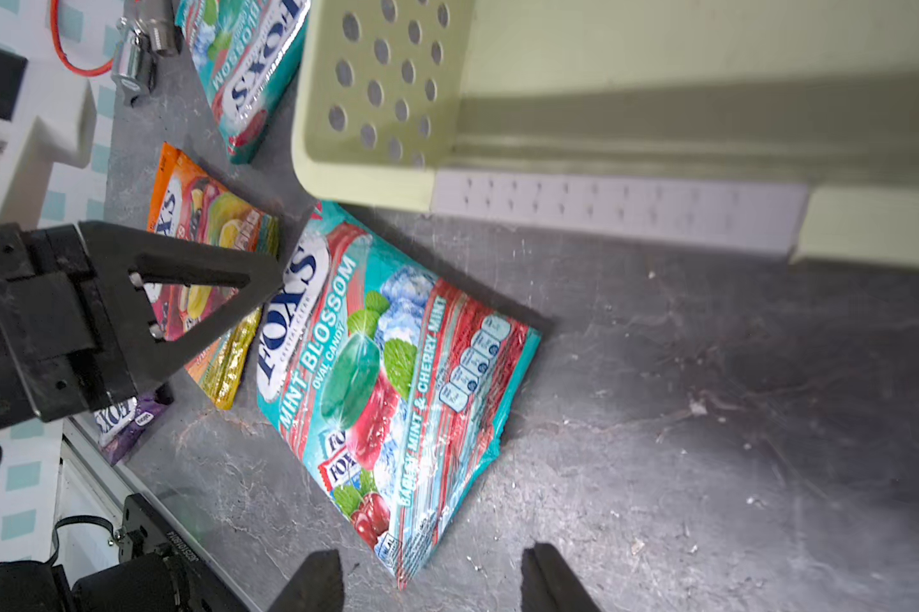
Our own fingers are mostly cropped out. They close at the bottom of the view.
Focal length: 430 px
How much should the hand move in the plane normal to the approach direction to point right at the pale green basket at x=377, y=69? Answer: left by 2.2 centimeters; up by 10.1 centimeters
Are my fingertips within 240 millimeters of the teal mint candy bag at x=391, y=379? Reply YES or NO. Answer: YES
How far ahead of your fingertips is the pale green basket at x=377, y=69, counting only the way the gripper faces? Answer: 13.1 centimeters
